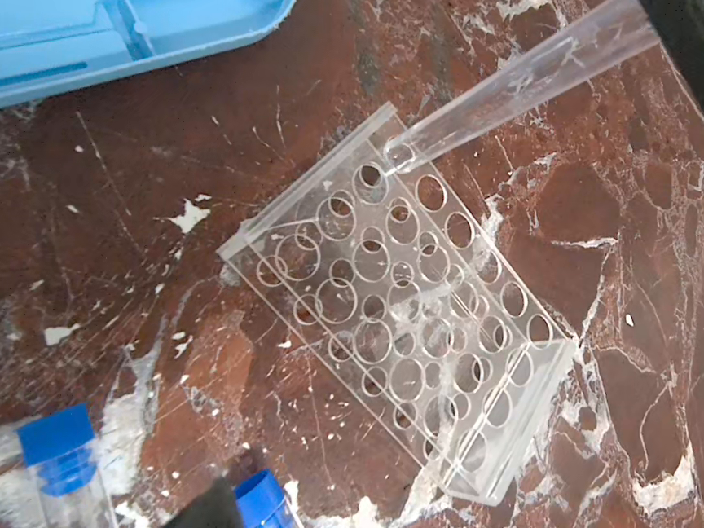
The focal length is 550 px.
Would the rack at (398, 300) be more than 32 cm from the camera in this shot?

nope

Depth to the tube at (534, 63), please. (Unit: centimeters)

Roughly 14.4 cm from the viewpoint.

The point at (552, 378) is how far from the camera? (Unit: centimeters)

It's 27.2 cm away.

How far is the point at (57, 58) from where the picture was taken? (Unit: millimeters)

Roughly 201 mm from the viewpoint.

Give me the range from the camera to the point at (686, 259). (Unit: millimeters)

It's about 340 mm away.

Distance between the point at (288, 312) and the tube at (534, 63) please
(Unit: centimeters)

Approximately 12.8 cm.

